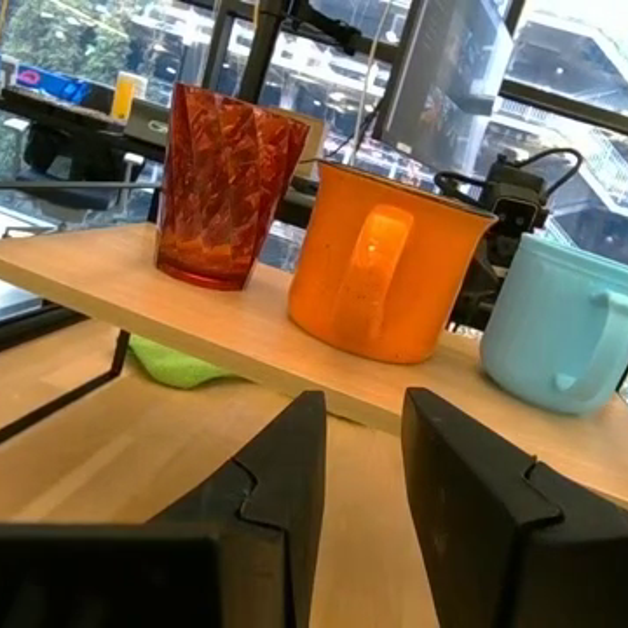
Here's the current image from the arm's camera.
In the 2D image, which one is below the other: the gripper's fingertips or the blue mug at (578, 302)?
the gripper's fingertips
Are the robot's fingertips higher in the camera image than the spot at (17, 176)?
no
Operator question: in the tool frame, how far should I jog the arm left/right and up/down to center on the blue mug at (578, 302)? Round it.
right 13 centimeters, then down 4 centimeters
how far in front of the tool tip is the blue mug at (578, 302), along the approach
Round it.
roughly 19 centimeters
